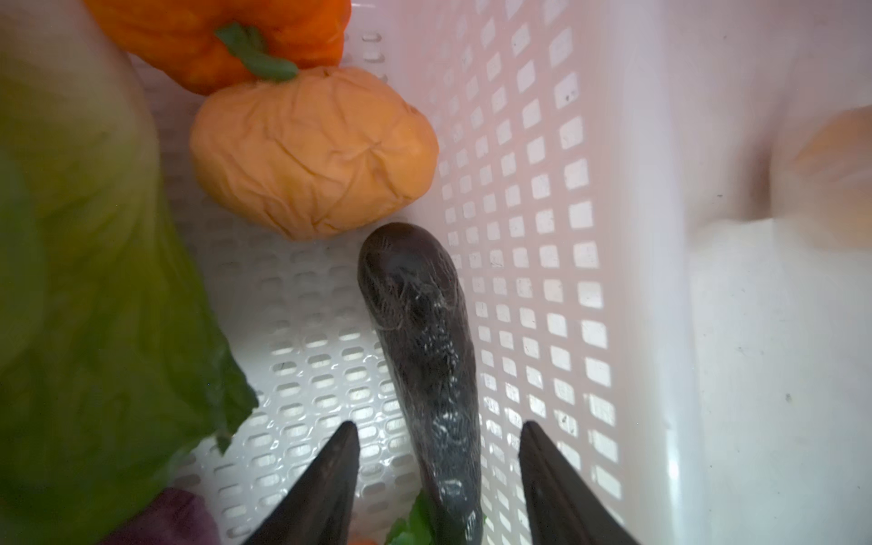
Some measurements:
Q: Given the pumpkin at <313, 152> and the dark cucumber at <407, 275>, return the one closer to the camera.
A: the pumpkin
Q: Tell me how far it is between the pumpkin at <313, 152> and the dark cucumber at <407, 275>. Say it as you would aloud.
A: five centimetres
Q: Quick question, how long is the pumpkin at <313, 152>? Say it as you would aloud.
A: eight centimetres
